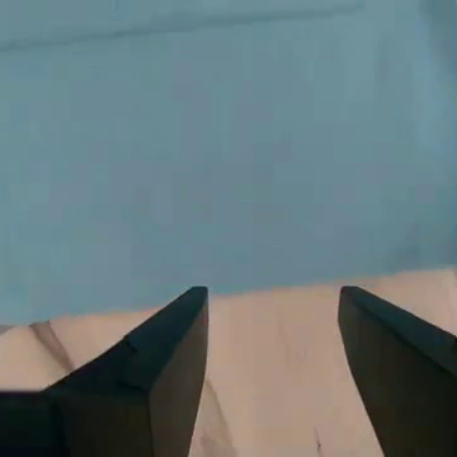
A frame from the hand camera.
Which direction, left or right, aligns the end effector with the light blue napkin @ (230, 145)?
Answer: left
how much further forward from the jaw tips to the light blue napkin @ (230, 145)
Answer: 79mm
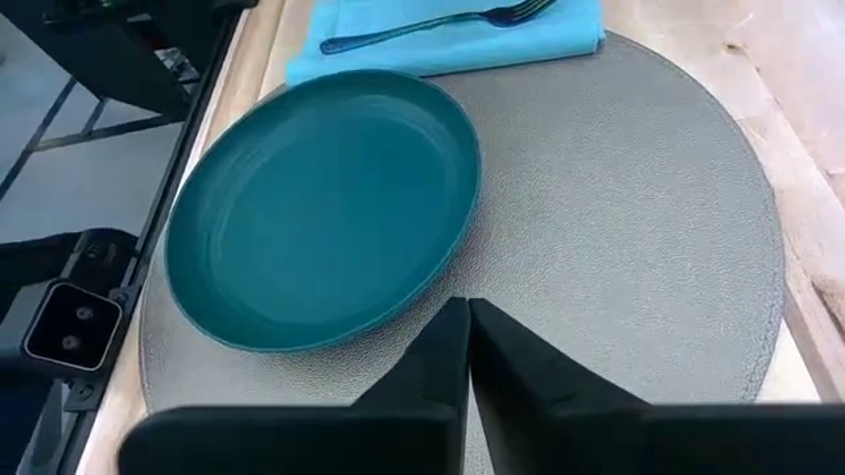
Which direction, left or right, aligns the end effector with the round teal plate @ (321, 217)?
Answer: left
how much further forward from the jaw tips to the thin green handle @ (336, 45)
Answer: 297mm
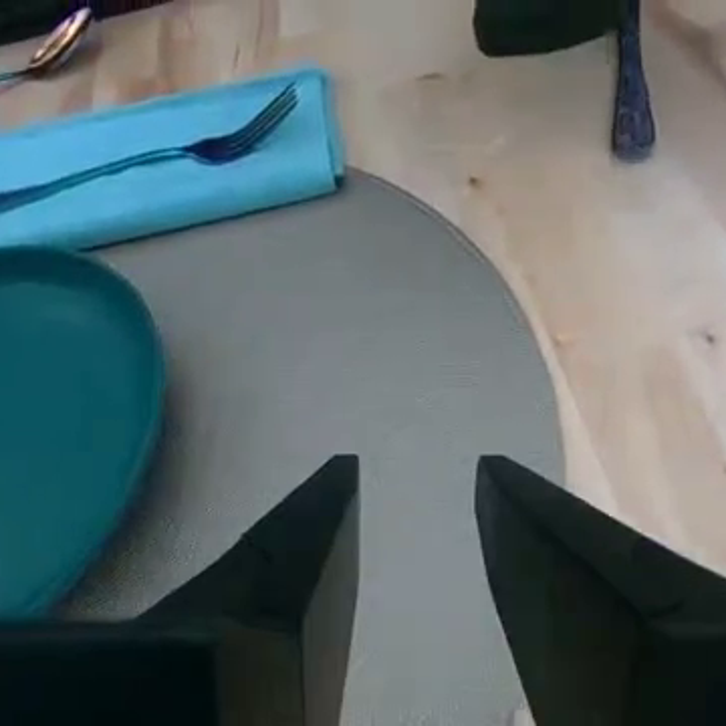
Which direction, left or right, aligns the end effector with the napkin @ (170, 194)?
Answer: left
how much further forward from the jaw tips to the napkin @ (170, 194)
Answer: 250mm
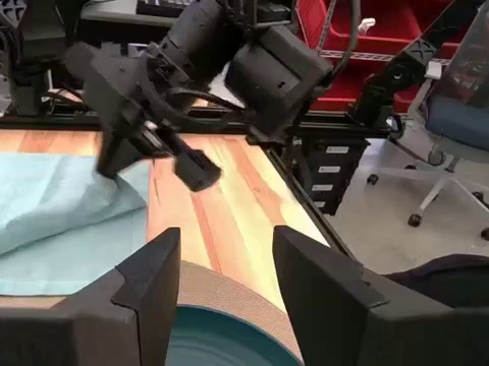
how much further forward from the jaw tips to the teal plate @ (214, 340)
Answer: 90mm
